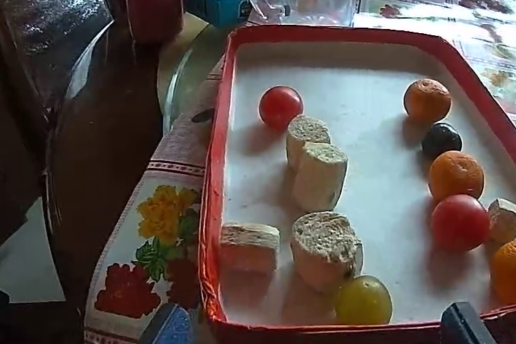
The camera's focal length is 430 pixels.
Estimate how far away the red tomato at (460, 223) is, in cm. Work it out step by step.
Actual size ~ 3.0 cm
Edge pixels: (460, 194), (460, 250)
Size in the image = 250 - 194 = 56 px
Depth = focal length * actual size / size in the image = 430 * 3.0 / 56 = 23.0 cm
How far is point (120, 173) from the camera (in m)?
0.31
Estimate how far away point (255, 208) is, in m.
0.25
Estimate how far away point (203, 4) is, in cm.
44.9
